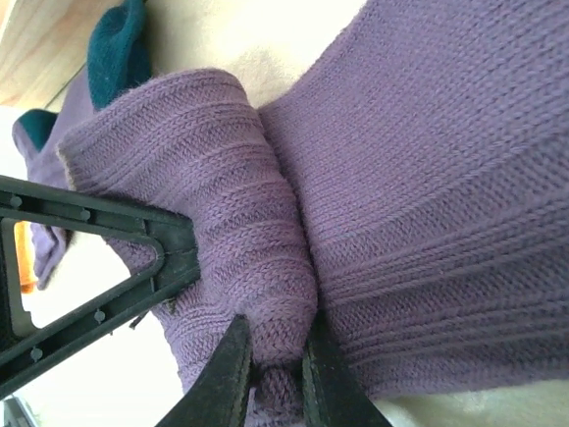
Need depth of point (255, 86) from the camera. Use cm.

12.7 centimetres

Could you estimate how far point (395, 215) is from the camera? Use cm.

7.8 centimetres

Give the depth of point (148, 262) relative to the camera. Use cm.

10.4 centimetres

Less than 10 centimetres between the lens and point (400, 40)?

yes

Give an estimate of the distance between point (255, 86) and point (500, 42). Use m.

0.080 metres

